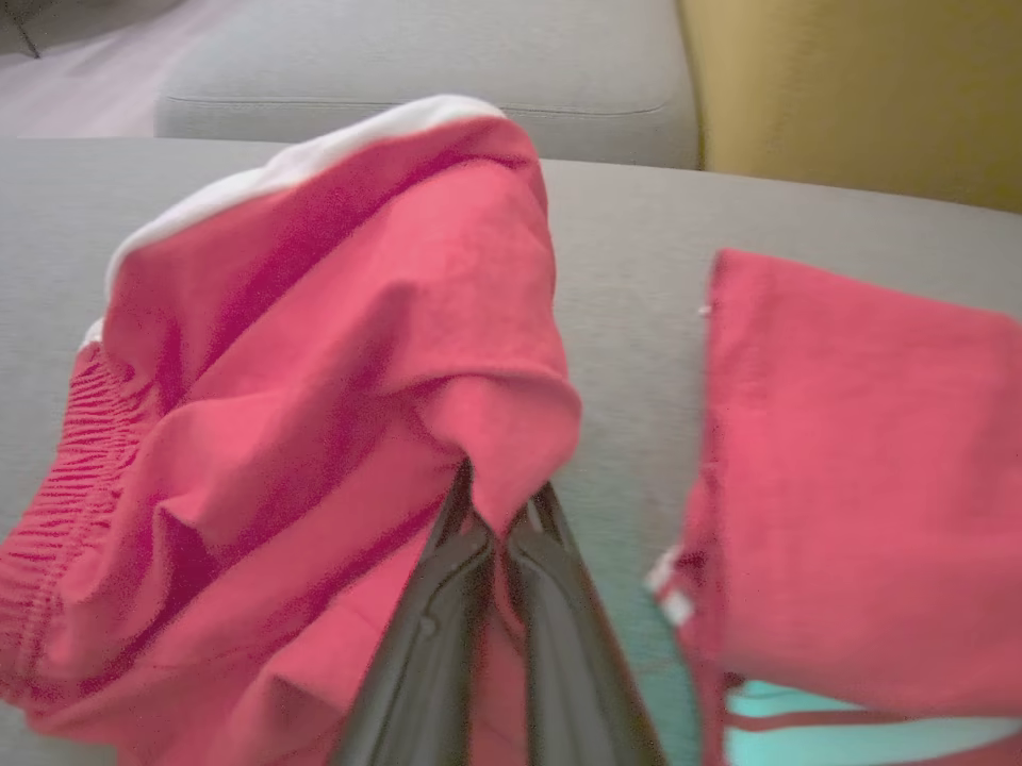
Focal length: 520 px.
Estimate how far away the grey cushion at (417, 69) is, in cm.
53.4
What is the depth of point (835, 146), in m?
0.397
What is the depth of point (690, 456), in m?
0.183
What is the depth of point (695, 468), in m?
0.180
